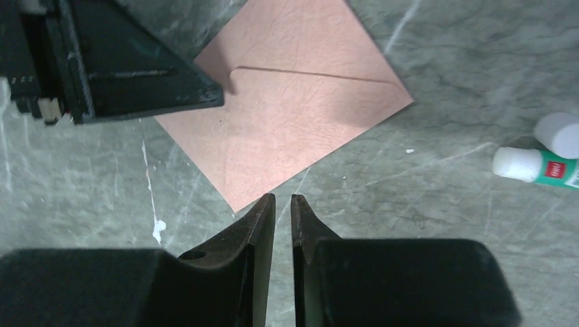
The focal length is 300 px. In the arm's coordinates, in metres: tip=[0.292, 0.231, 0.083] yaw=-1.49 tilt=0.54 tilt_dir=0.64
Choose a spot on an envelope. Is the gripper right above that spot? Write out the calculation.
Envelope: at (287, 116)
Spot straight below the gripper: (317, 150)
Gap right in the picture: about -0.021 m
Gap up in the picture: about 0.024 m
Picture right, in the arm's axes = (cos(yaw), sin(yaw)) = (cos(-1.49), sin(-1.49)) = (0.081, -0.997)
Picture up, in the arm's axes = (-sin(yaw), cos(yaw)) = (0.997, 0.081)
Move = gap right * picture right + gap up * picture up = -0.021 * (0.081, -0.997) + 0.024 * (0.997, 0.081) = (0.022, 0.023) m
Goal = tip + move = (0.292, 0.231) + (0.022, 0.023) = (0.314, 0.254) m
Distance to move = sqrt(0.022^2 + 0.023^2) = 0.032 m
Lined up (within 0.02 m)? 0.032 >= 0.02, so no
